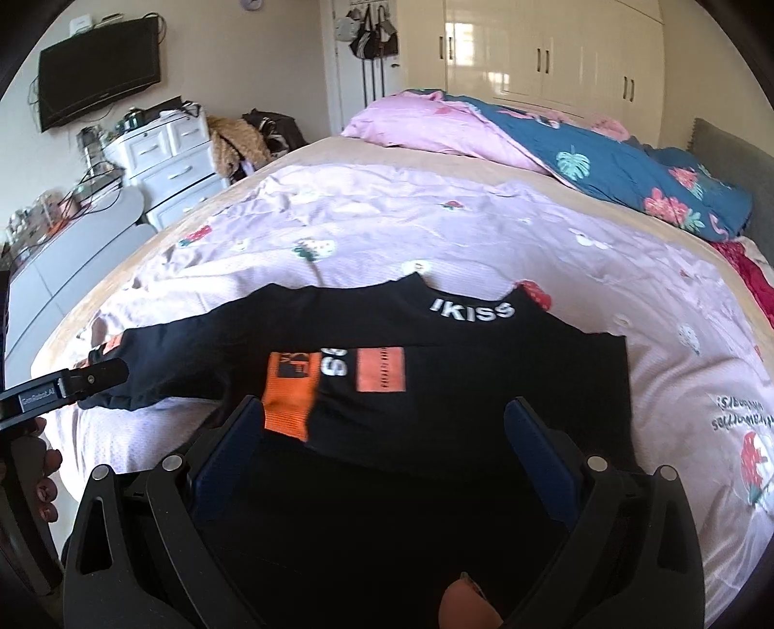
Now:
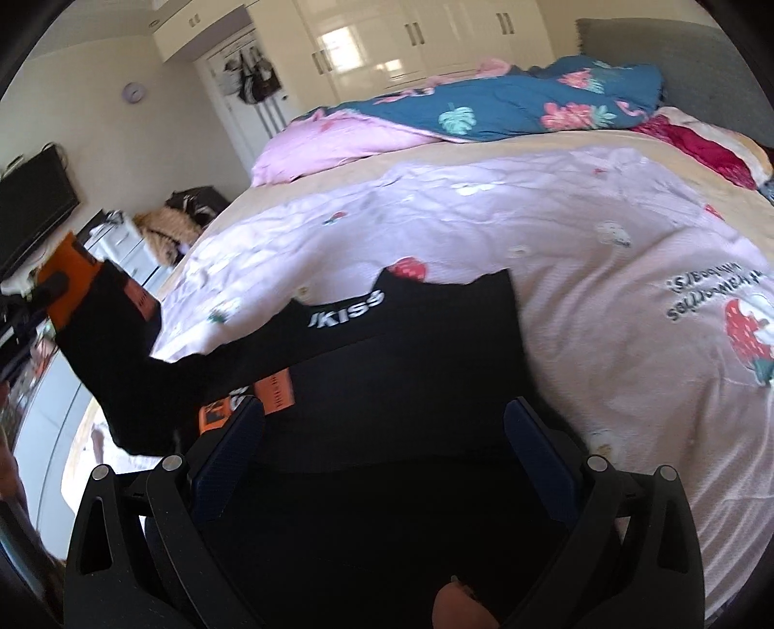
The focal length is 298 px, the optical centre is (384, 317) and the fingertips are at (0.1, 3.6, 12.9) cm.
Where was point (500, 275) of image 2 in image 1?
[618, 339]
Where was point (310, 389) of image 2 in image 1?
[422, 379]
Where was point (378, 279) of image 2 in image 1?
[511, 293]
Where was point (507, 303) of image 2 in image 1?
[622, 367]
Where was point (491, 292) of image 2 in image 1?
[608, 352]
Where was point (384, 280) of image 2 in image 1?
[516, 296]
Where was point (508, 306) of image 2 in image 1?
[623, 370]
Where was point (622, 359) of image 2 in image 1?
[680, 446]
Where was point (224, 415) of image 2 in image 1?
[306, 374]
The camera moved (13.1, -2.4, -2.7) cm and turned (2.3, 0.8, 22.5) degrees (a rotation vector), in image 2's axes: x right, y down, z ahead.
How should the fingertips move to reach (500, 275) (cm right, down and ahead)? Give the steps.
Match in image 1: (618, 339)
Lens distortion: too large to triangulate
Estimated depth ≈ 28.7 cm
Right of the camera ≈ 11.9 cm
Down from the camera ≈ -4.4 cm
Offset = (right, down, depth) - fingertips = (11.9, -4.4, 28.7) - (0.1, 3.6, 12.9) = (11.8, -8.0, 15.8) cm
Between the fingers? no
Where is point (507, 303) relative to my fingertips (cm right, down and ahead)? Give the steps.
Match in image 1: (622, 367)
Lens distortion: too large to triangulate
Estimated depth ≈ 26.2 cm
Right of the camera ≈ 11.5 cm
Down from the camera ≈ -1.3 cm
Offset = (right, down, depth) - fingertips = (11.5, -1.3, 26.2) - (0.1, 3.6, 12.9) = (11.4, -4.9, 13.3) cm
Between the fingers? no
